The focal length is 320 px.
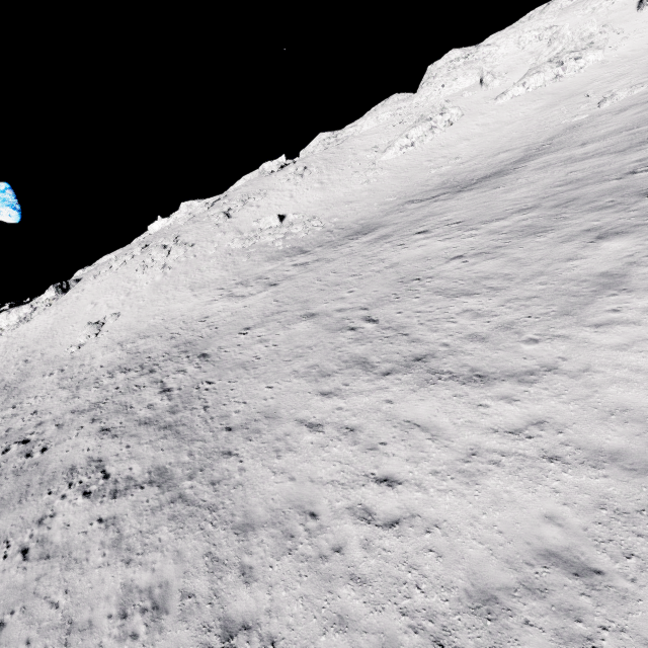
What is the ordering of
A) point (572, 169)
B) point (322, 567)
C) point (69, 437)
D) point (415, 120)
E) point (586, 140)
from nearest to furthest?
1. point (322, 567)
2. point (69, 437)
3. point (572, 169)
4. point (586, 140)
5. point (415, 120)

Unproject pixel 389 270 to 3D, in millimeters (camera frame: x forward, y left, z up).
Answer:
(18922, -3814, 3104)

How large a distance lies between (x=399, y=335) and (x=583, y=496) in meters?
7.82

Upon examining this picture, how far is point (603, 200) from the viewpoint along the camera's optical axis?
15641 millimetres

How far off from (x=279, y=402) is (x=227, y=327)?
9.88m

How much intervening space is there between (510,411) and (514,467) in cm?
170

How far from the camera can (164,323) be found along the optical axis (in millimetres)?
27719

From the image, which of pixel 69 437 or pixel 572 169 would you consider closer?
pixel 69 437

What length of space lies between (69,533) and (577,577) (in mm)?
13995

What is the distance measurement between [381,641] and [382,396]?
6.24 metres

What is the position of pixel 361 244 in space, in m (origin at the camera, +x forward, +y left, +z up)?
(25.25, -2.96, 6.19)

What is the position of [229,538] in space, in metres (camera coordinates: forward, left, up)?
(8.74, 2.55, -5.78)

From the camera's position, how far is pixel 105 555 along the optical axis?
9492 millimetres

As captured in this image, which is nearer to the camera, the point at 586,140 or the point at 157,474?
the point at 157,474

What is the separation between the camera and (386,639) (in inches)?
239

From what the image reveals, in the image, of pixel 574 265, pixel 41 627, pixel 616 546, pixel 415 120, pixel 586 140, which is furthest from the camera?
pixel 415 120

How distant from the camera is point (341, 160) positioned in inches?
1839

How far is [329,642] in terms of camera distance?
20.6 ft

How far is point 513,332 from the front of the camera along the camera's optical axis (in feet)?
37.3

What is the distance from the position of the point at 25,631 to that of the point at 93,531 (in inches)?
96.1

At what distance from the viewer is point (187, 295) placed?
102 feet

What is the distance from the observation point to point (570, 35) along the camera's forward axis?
136ft

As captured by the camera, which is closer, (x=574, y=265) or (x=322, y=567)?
(x=322, y=567)
